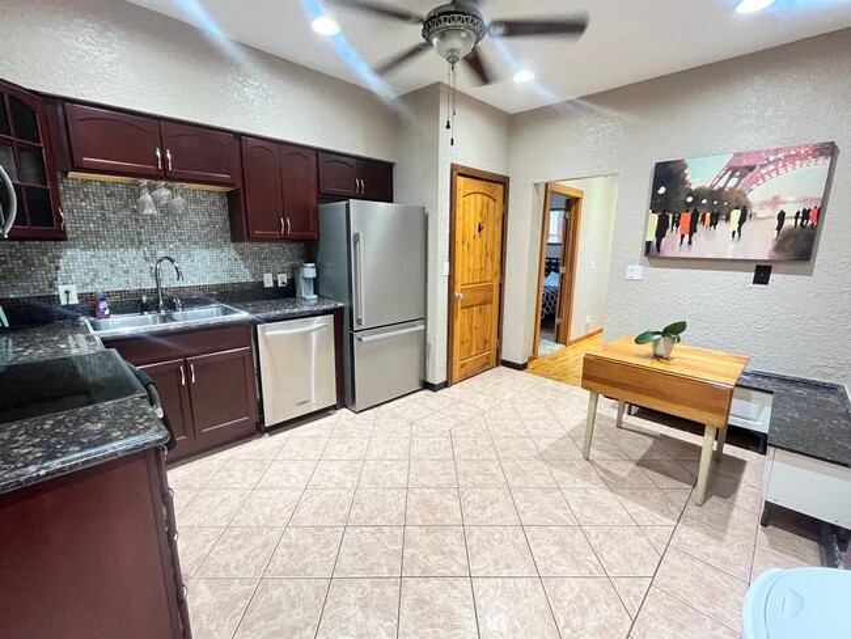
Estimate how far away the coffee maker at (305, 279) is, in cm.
317.4
